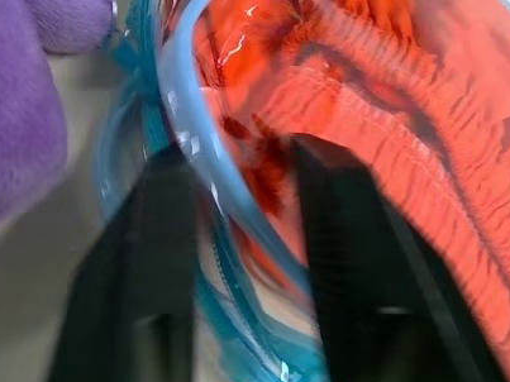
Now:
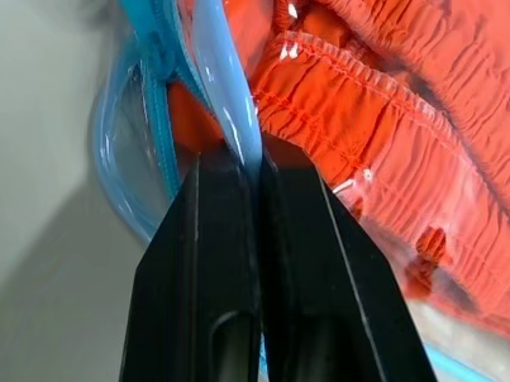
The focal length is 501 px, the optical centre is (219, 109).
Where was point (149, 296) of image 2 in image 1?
on the gripper
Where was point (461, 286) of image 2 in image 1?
out of view
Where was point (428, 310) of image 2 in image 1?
out of view
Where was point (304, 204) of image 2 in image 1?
on the gripper
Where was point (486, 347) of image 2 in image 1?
out of view
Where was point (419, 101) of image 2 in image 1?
moved
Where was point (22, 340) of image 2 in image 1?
out of view
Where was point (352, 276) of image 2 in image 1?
on the gripper
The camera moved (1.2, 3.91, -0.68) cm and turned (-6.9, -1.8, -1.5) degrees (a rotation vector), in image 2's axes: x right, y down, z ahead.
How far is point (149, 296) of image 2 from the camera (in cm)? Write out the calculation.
Same point in image 1: it moves with the camera, so can't triangulate
Depth ~ 6.1 cm
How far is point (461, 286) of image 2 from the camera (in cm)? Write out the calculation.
Same point in image 1: out of view, so can't triangulate
Depth ~ 12.5 cm
